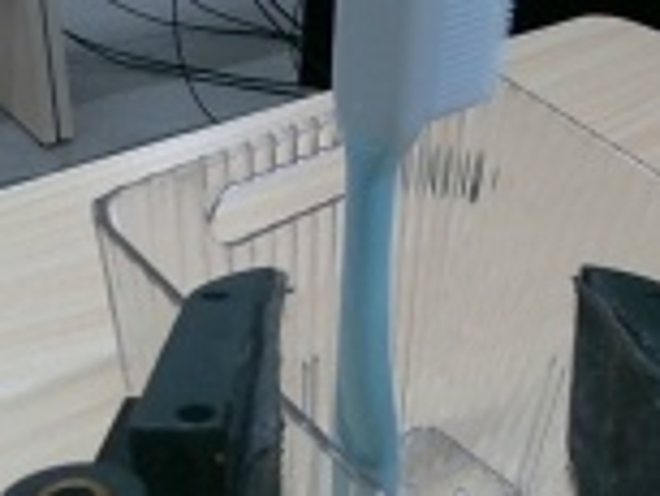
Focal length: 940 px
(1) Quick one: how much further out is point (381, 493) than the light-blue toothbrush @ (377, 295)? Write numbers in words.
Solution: Twenty-six millimetres.
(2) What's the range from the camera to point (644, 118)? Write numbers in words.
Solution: Four hundred sixty-nine millimetres.
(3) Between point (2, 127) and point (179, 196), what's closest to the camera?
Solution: Point (179, 196).
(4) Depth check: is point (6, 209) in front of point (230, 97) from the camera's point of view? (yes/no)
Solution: Yes.
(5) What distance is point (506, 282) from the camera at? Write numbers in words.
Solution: Two hundred thirty-nine millimetres.
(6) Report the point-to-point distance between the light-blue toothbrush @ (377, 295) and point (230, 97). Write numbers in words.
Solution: One thousand six hundred nine millimetres.
